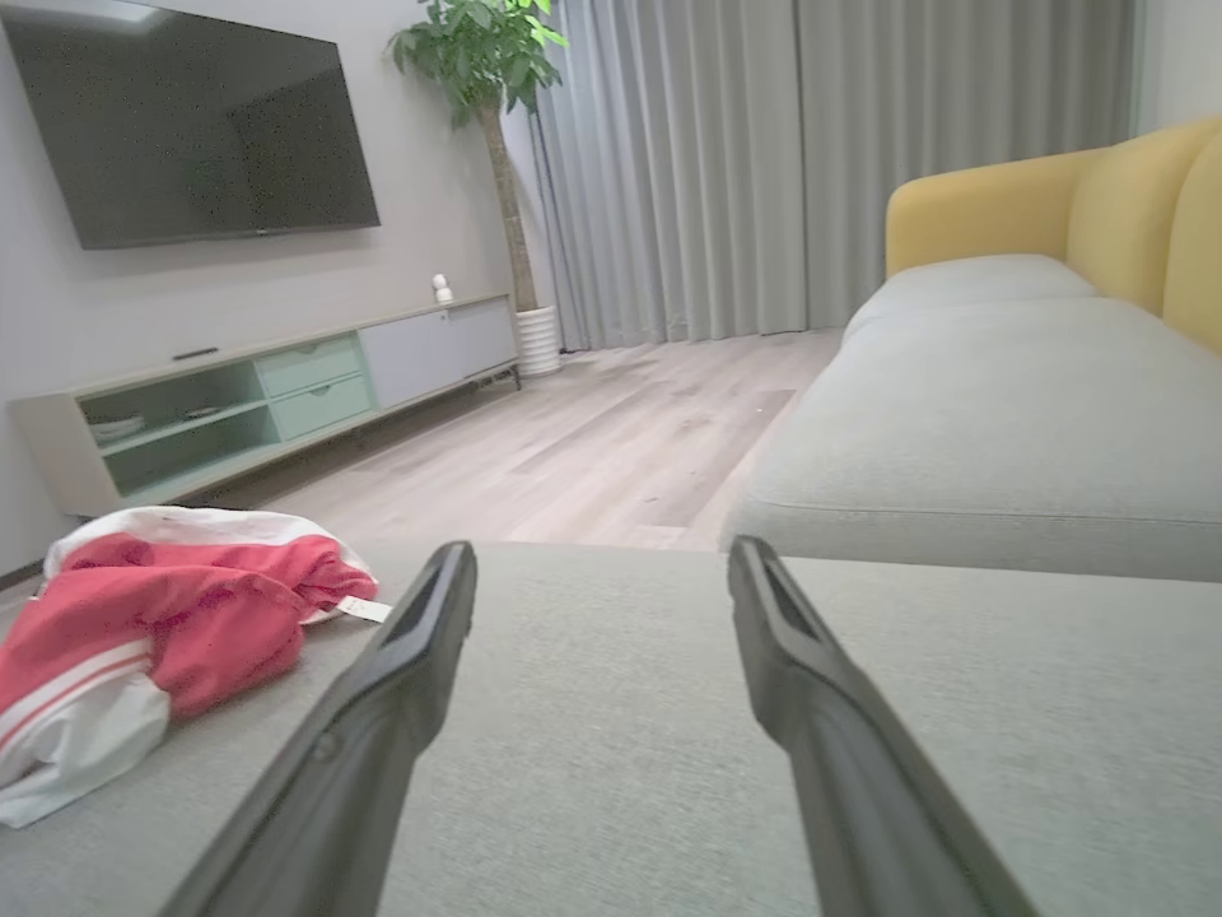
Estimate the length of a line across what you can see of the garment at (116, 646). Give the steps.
Physical size ≈ 13.1 cm
Edge pixels: (55, 544), (167, 729)
Size in the image = √((167 - 55)² + (729 - 544)²) = 216 px
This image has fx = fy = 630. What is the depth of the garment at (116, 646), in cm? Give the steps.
Depth = focal length · physical size / size in the image = 630 · 13.1 / 216 = 38.2 cm
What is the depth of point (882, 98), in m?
3.096
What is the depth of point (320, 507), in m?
2.001
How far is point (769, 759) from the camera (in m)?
0.262
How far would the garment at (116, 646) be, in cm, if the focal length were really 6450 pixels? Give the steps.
Depth = focal length · physical size / size in the image = 6450 · 13.1 / 216 = 391.2 cm
